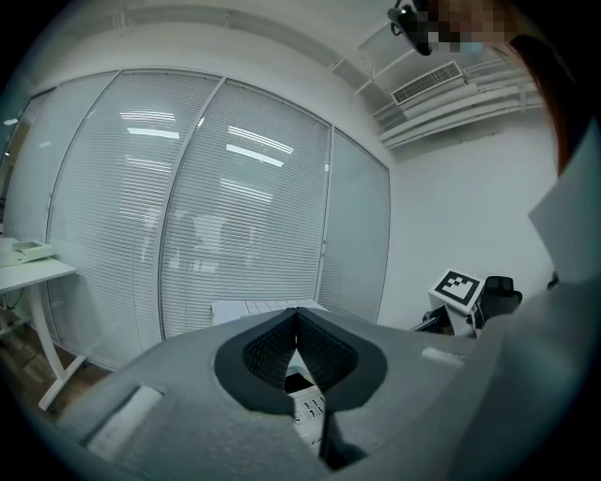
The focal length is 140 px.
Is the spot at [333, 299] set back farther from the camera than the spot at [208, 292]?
Yep
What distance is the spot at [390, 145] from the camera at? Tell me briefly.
Depth: 156.4 cm.
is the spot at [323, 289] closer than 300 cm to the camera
Yep
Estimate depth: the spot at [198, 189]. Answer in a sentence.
It's roughly 69.6 cm from the lens.
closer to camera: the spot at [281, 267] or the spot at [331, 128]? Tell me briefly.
The spot at [281, 267], by the look of it.
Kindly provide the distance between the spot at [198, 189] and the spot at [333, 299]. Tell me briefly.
About 127.6 cm.
